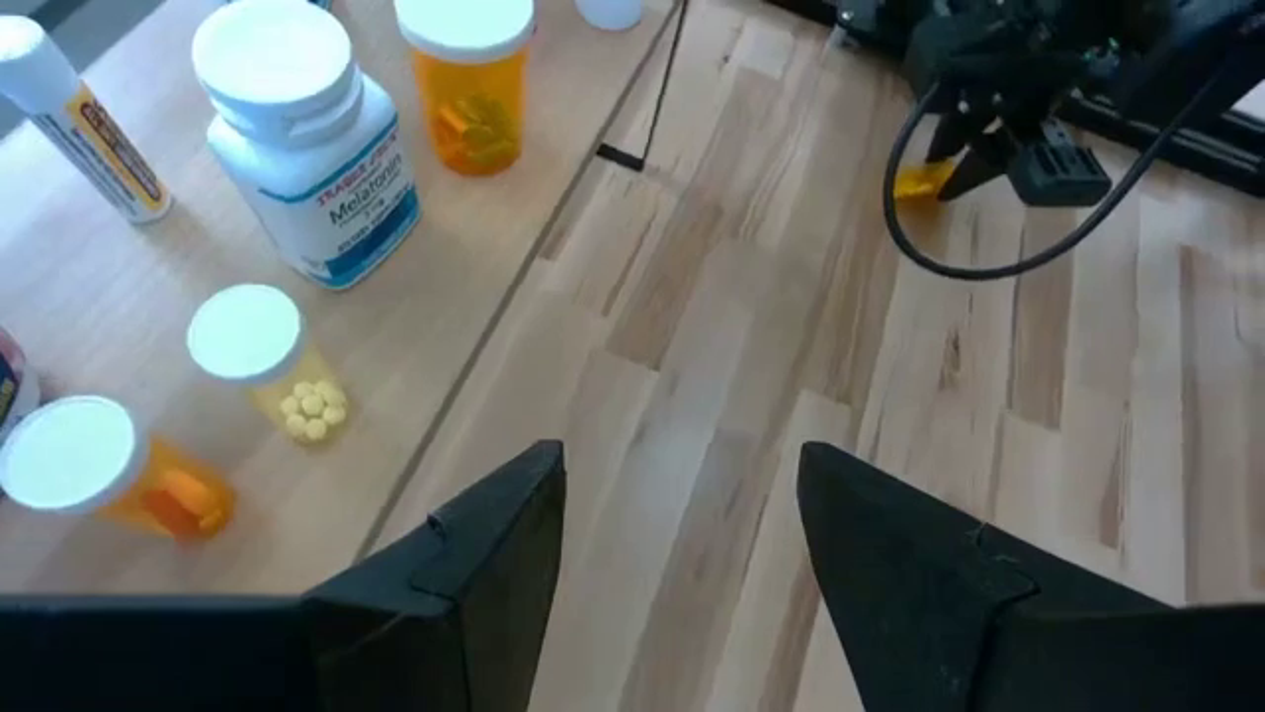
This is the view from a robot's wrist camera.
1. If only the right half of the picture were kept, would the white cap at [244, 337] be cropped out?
yes
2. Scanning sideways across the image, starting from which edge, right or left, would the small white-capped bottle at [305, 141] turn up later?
right
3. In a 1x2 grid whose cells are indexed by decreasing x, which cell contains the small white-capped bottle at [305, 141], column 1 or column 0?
column 1
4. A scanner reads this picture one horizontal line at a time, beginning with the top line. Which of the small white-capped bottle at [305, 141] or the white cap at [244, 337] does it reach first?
the small white-capped bottle
